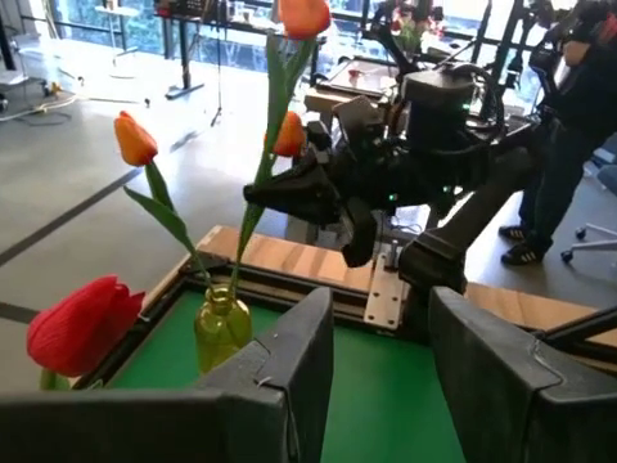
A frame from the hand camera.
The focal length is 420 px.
Question: Work out how far the surface at (226, 374) is from the camera's viewpoint.
A: 1.5 centimetres
B: 3.1 centimetres
C: 6.3 centimetres
D: 0.7 centimetres
Answer: C

Question: Judging by depth only, is the surface at (471, 313) nearer to the viewer than the surface at (357, 413)?
A: Yes
B: No
Answer: A

Question: Which has more distance from the camera: the surface at (66, 270) or the surface at (459, 170)?
A: the surface at (66, 270)
B: the surface at (459, 170)
Answer: A

